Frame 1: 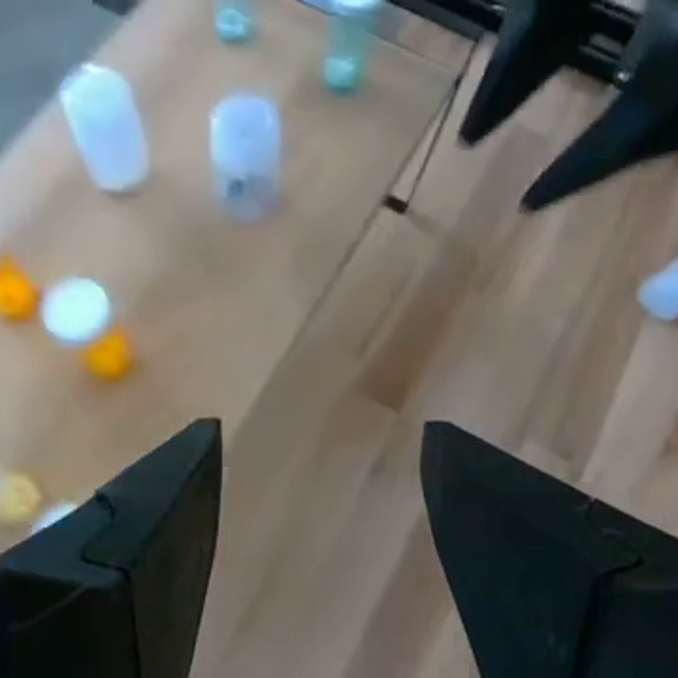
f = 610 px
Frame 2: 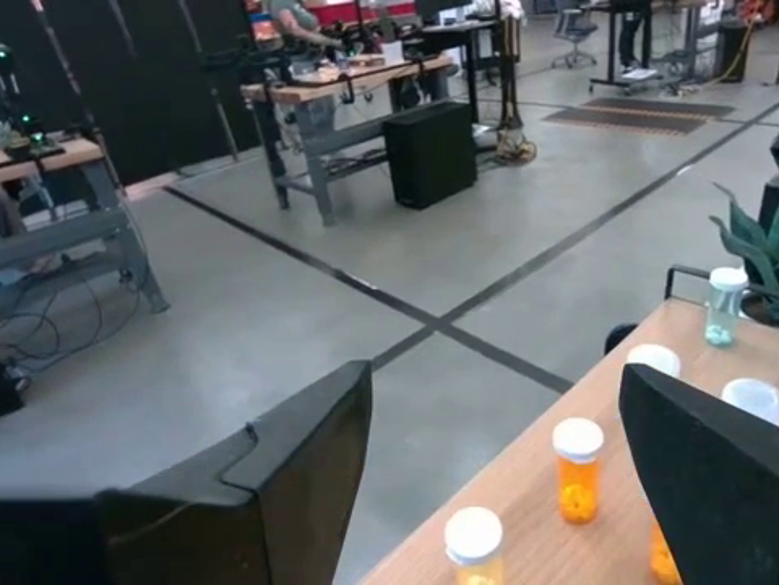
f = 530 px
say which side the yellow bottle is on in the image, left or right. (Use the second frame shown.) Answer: Right.
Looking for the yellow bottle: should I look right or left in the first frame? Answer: Left.
